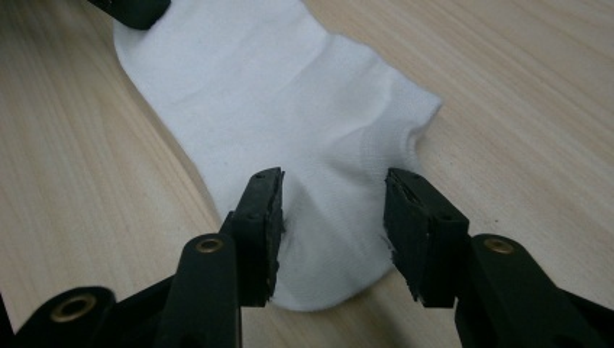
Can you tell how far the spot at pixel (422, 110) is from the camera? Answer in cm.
10.0 cm
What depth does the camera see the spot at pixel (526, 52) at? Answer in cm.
13.6 cm
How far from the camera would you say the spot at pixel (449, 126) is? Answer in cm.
12.7 cm
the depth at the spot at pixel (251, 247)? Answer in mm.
72 mm
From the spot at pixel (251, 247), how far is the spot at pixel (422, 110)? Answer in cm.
6.8 cm
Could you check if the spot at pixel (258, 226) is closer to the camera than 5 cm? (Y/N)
N
